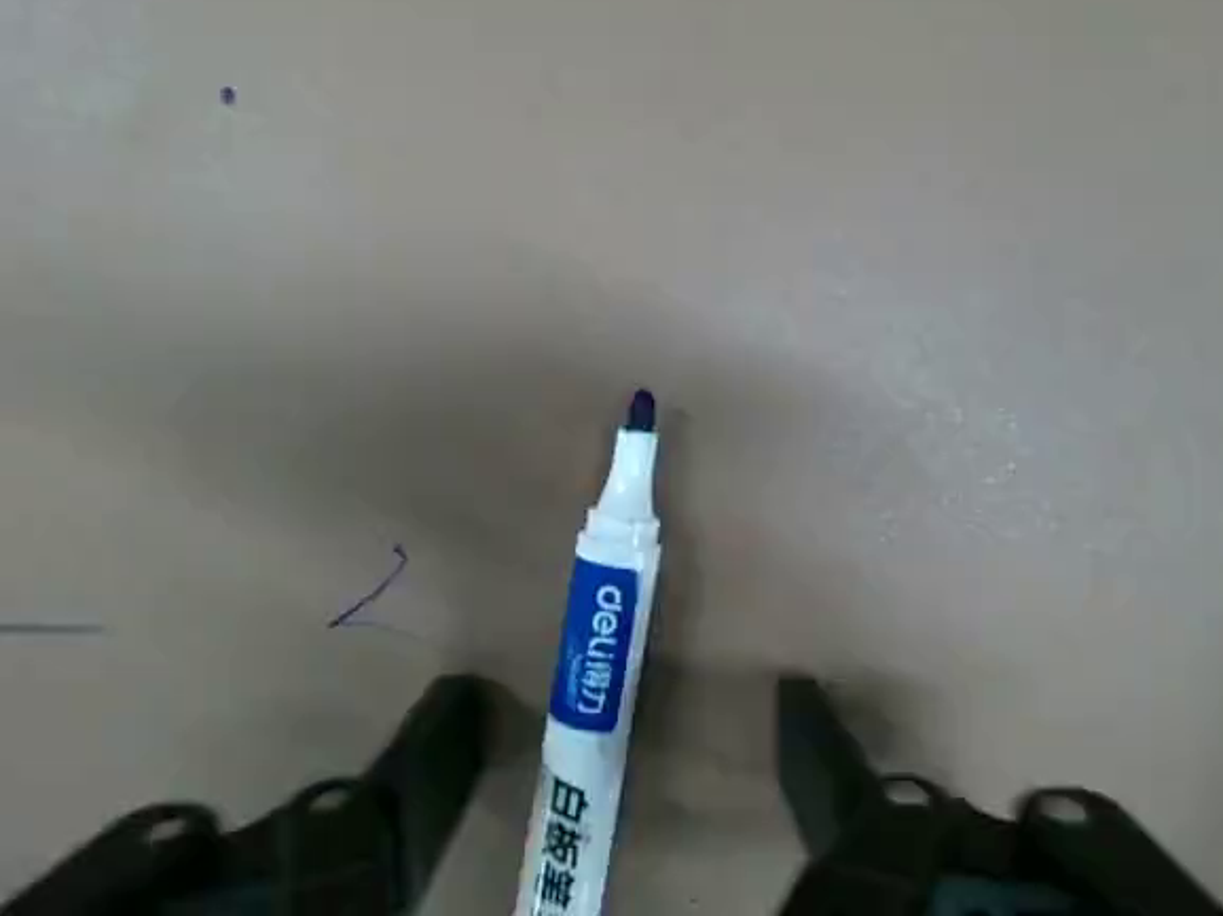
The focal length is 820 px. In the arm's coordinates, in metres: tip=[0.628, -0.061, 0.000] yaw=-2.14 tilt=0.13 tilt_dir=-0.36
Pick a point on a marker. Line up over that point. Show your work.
Marker: at (597, 642)
Going straight down, the gripper lands at: (635, 698)
Error right in the picture ≈ -0.005 m
Error up in the picture ≈ 0.015 m
Picture right, in the arm's axes = (cos(yaw), sin(yaw)) = (cos(-2.14), sin(-2.14)) = (-0.539, -0.842)
Picture up, in the arm's axes = (-sin(yaw), cos(yaw)) = (0.842, -0.539)
Move = error right × picture right + error up × picture up = -0.005 × (-0.539, -0.842) + 0.015 × (0.842, -0.539) = (0.015, -0.004) m
New position = tip + move = (0.628, -0.061) + (0.015, -0.004) = (0.643, -0.065) m
Length of the move = √(0.015² + (-0.004)²) = 0.016 m
Lined up before moving (within 0.02 m)? 0.016 < 0.02, so yes
